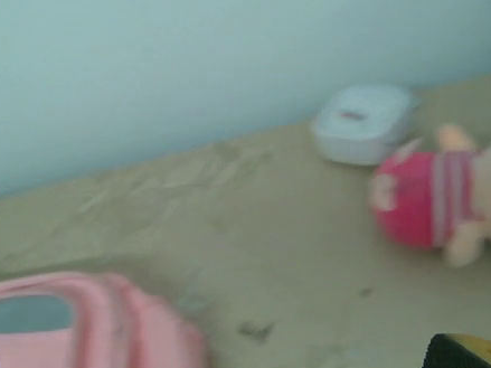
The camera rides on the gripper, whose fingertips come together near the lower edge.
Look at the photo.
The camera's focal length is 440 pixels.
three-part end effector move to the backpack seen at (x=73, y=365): Left: 9.6 cm; down: 16.6 cm; forward: 15.1 cm.
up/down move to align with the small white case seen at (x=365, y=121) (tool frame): Down: 5.7 cm.
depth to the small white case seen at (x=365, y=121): 45.7 cm.
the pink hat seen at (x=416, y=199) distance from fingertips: 29.9 cm.
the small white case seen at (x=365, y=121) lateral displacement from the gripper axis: Right: 16.1 cm.
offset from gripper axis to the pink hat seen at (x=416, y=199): Right: 16.2 cm; down: 8.0 cm.
